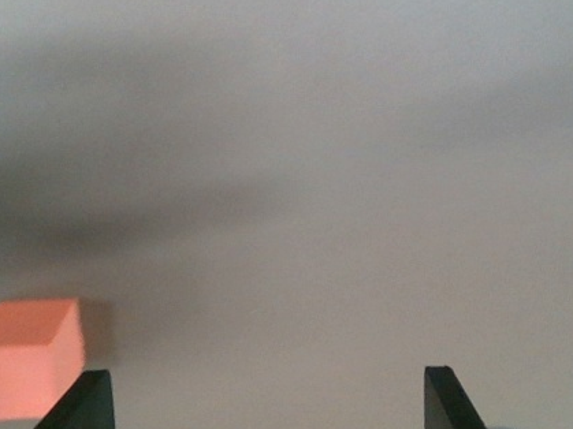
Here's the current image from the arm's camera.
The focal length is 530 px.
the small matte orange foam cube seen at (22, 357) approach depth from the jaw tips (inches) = 7.5
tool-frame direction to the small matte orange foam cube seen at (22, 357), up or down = down
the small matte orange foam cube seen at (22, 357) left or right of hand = left
